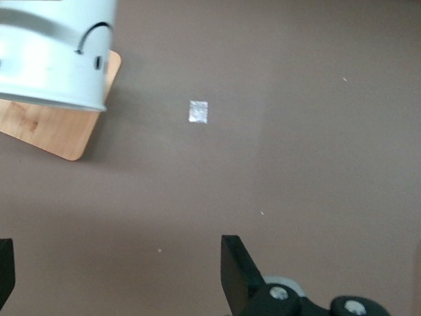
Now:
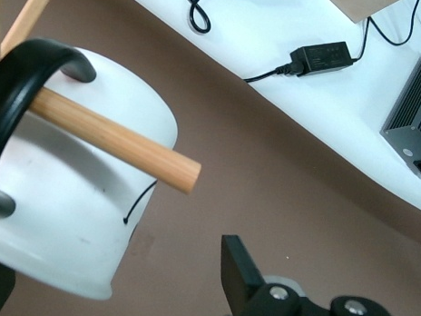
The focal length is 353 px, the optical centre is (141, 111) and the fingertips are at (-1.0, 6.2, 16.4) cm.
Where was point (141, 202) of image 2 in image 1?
[92, 39]
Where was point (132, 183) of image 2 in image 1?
[70, 25]
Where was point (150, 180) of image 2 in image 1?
[88, 21]
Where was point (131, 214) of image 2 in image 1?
[84, 48]
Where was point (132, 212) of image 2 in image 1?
[83, 46]
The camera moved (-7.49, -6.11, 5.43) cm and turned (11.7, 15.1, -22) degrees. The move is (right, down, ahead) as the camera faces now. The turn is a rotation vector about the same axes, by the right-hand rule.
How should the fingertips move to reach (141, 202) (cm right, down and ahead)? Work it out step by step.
In image 1: (92, 39)
Lens distortion: small
Corrected for the turn = (92, 39) rotated by (-11.7, -15.1, 22) degrees = (15, 77)
Shift in x = 15 - 141 = -126 px
Pixels from centre = 15 - 141 = -126 px
Depth = (focal length · move right - pixels from centre · move ahead) / shift = (353 · (-7.49) - (-126) · 5.43) / (-126) = (-2643.97 - (-684.18)) / (-126) = -1959.79 / (-126) = 15.6 cm
Right of the camera = (x - centre x) · depth / focal length = (141 - 141) · 15.6 / 353 = 0.0 cm
Down from the camera = (y - centre y) · depth / focal length = (202 - 111) · 15.6 / 353 = 4.0 cm
From the fingertips = (right, down, depth) - fingertips = (0.0, 4.0, 15.6) - (-1.0, 6.2, 16.4) = (1.0, -2.2, -0.8) cm
Is that point where the fingertips would close? no
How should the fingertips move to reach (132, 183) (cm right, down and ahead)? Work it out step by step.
In image 1: (70, 25)
Lens distortion: small
Corrected for the turn = (70, 25) rotated by (-11.7, -15.1, 22) degrees = (-1, 54)
Shift in x = -1 - 132 = -133 px
Pixels from centre = -1 - 141 = -142 px
Depth = (focal length · move right - pixels from centre · move ahead) / shift = (353 · (-7.49) - (-142) · 5.43) / (-133) = (-2643.97 - (-771.06)) / (-133) = -1872.91 / (-133) = 14.1 cm
Right of the camera = (x - centre x) · depth / focal length = (132 - 141) · 14.1 / 353 = -0.4 cm
Down from the camera = (y - centre y) · depth / focal length = (183 - 111) · 14.1 / 353 = 2.9 cm
From the fingertips = (right, down, depth) - fingertips = (-0.4, 2.9, 14.1) - (-1.0, 6.2, 16.4) = (0.6, -3.3, -2.3) cm
Is that point where the fingertips would close? no
